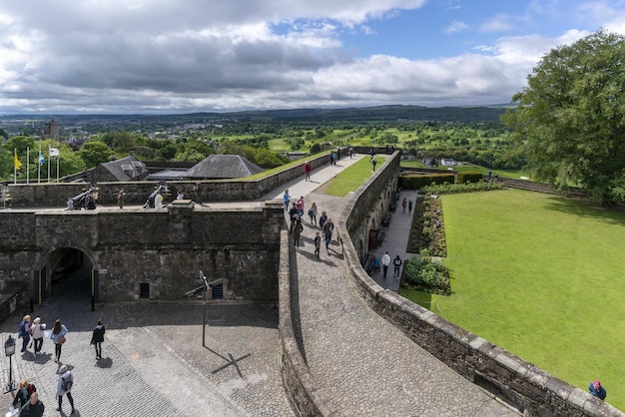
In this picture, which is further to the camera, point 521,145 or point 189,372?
point 521,145

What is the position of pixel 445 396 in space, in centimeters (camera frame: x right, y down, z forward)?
(245, 347, 728)

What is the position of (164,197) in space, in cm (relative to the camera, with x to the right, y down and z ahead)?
(-691, -53, 1842)

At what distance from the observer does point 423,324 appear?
8633 mm

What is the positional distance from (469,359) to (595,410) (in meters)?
2.12

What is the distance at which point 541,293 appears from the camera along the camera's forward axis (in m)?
15.7

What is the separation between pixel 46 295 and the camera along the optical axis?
1528 cm

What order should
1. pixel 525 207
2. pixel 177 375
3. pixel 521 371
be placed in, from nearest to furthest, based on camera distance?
pixel 521 371 → pixel 177 375 → pixel 525 207

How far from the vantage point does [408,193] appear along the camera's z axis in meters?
41.6

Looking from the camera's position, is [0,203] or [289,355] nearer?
[289,355]

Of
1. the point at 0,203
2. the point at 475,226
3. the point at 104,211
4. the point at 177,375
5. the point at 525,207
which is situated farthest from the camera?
the point at 525,207

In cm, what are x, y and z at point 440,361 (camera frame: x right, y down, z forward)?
(269, 321, 829)

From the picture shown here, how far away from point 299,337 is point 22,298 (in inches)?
464

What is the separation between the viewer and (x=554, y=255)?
64.2 ft

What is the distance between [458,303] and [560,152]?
21.0 metres

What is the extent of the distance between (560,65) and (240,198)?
2701cm

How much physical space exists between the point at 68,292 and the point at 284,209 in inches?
378

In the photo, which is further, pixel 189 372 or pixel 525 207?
pixel 525 207

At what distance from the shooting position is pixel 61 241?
48.1 ft

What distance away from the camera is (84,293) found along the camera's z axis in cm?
1612

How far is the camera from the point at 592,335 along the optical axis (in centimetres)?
1282

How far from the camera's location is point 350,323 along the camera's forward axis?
9.59 m

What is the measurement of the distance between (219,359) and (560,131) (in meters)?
28.9
